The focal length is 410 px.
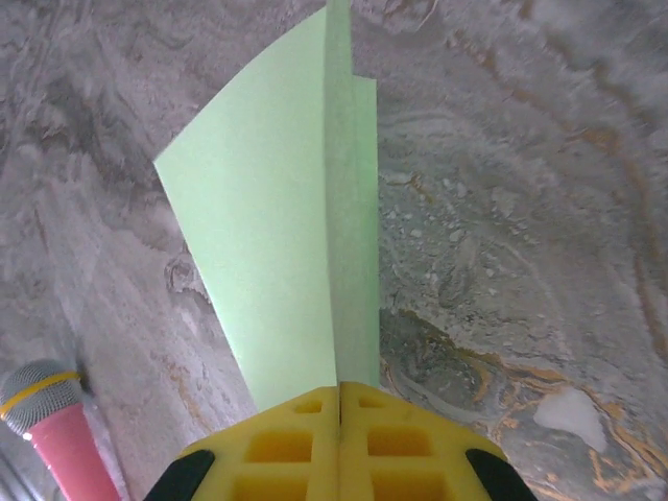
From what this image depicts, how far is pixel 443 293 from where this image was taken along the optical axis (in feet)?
0.517

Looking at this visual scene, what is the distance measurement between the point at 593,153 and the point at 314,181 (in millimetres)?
91

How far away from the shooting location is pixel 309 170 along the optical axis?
0.104m

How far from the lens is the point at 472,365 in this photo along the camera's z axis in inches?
6.02

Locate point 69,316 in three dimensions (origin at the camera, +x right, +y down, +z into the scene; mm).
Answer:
(-222, 55, 337)

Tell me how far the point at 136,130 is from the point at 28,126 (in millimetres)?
173

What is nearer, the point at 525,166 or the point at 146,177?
the point at 525,166

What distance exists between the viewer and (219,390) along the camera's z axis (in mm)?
235

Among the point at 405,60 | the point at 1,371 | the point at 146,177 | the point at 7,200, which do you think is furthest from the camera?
the point at 1,371

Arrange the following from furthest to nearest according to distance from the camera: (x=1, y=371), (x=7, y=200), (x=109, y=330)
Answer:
(x=1, y=371)
(x=7, y=200)
(x=109, y=330)

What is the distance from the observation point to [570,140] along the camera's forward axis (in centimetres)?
13.1

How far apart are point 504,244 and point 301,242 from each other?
0.077 metres

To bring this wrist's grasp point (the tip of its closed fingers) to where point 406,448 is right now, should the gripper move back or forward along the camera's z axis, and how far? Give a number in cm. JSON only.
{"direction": "back", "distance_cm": 2.2}

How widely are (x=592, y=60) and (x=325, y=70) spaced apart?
0.090 meters

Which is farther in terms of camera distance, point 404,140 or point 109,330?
point 109,330

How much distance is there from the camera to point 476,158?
5.81 inches

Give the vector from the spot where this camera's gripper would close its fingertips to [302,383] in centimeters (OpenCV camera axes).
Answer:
(-1.1, 0.3, 2.4)

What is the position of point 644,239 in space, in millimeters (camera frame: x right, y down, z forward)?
(93, -3, 122)

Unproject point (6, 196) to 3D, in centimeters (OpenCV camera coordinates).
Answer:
(-32.2, -5.3, 39.6)

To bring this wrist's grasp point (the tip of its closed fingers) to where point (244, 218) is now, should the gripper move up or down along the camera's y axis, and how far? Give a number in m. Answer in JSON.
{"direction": "up", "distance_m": 0.045}

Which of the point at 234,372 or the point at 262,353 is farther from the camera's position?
the point at 234,372

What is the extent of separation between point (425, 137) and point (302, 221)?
0.248 ft

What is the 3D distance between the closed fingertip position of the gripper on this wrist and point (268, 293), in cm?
3.9

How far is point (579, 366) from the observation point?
0.133m

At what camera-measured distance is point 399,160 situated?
165 millimetres

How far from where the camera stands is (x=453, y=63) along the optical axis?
0.150 metres

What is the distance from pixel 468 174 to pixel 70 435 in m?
0.325
